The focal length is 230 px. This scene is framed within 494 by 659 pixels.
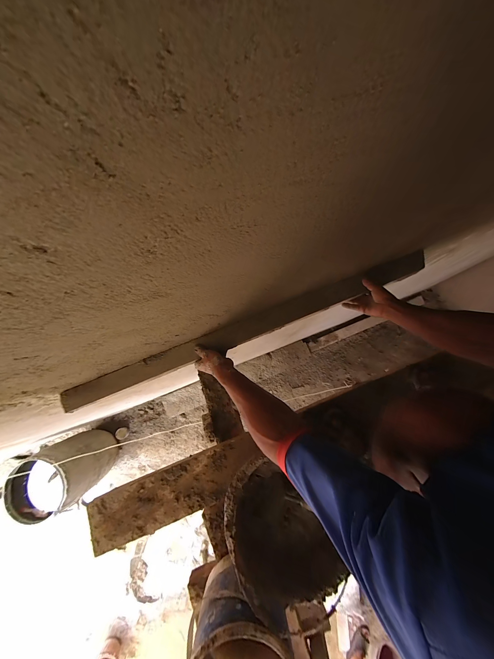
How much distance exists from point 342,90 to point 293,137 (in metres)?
0.037

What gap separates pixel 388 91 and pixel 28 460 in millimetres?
2415

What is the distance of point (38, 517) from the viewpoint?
1646 mm

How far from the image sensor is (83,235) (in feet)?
0.571

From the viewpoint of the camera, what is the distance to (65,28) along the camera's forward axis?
0.086 metres

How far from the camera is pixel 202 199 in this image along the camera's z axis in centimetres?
18.5

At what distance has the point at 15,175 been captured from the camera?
12.2 cm

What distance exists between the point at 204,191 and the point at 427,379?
2.377 feet

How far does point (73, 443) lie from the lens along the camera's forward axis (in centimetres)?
190.7

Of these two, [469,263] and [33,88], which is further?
[469,263]

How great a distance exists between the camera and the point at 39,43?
86mm

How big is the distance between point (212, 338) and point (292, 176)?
1.525ft

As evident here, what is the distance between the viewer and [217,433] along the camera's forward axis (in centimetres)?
65.6

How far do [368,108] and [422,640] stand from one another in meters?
0.343

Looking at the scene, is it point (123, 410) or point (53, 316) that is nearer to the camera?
point (53, 316)

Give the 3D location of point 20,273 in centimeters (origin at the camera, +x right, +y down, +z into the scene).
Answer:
(-18.4, -4.5, 18.5)

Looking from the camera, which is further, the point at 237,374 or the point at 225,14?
the point at 237,374

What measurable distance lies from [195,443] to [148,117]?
8.908 feet

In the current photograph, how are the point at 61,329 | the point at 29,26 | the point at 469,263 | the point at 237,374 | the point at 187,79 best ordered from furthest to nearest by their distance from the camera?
the point at 469,263
the point at 237,374
the point at 61,329
the point at 187,79
the point at 29,26

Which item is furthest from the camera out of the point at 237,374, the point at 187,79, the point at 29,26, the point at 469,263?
the point at 469,263

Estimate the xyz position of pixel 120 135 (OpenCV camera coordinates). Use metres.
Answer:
(-0.069, -0.106, 0.124)

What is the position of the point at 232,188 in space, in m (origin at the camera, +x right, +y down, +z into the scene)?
(-0.012, -0.116, 0.186)

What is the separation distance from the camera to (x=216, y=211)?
0.204 m
